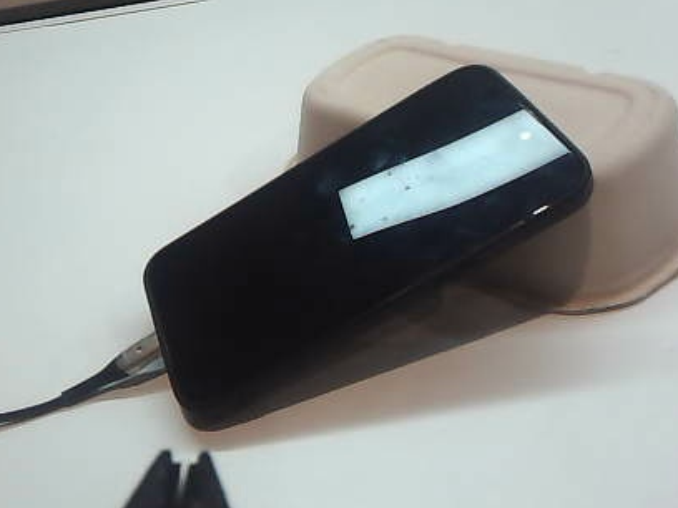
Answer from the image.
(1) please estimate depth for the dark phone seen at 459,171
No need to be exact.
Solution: 10 inches.
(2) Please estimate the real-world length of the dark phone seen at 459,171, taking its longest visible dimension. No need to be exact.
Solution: 6 inches.
